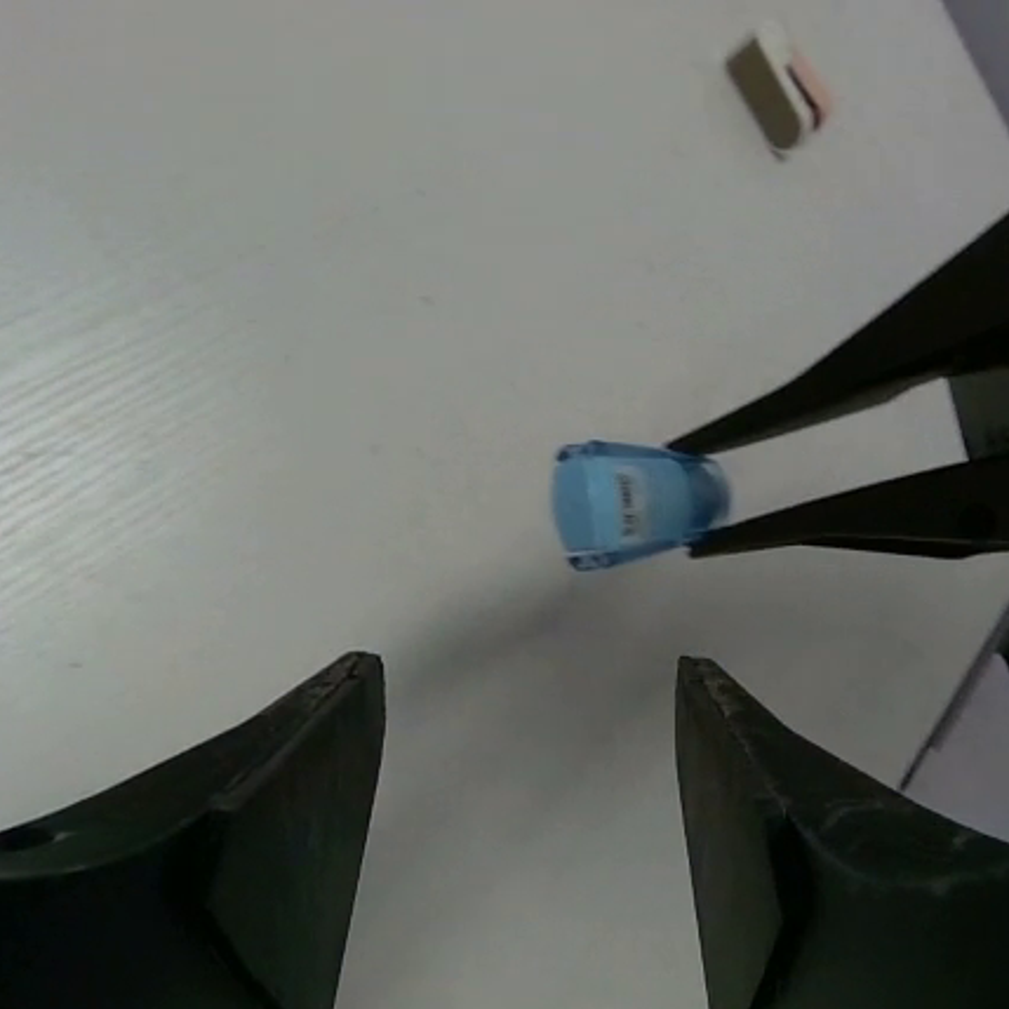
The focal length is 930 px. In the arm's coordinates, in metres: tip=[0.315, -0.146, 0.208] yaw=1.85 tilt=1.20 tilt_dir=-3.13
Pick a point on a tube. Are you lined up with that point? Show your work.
Tube: at (636, 499)
Where the gripper would land if it went straight down: (213, 732)
Offset right in the image: about 0.040 m
Offset up in the image: about 0.043 m
Image right, in the arm's axes = (cos(yaw), sin(yaw)) = (cos(1.85), sin(1.85)) = (-0.276, 0.961)
Image up, in the arm's axes = (-sin(yaw), cos(yaw)) = (-0.961, -0.276)
Move = offset right * image right + offset up * image up = 0.040 * (-0.276, 0.961) + 0.043 * (-0.961, -0.276) = (-0.052, 0.027) m
Goal = tip + move = (0.315, -0.146) + (-0.052, 0.027) = (0.263, -0.119) m
Length of the move = sqrt((-0.052)^2 + 0.027^2) = 0.059 m
Lined up (within 0.02 m)? 0.059 >= 0.02, so no
